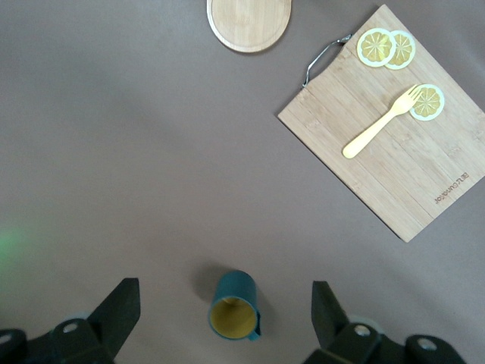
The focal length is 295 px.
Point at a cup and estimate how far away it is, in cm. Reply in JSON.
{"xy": [235, 306], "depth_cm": 56.1}
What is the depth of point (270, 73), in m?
0.50
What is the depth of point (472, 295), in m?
0.56
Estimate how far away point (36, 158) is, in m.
0.55
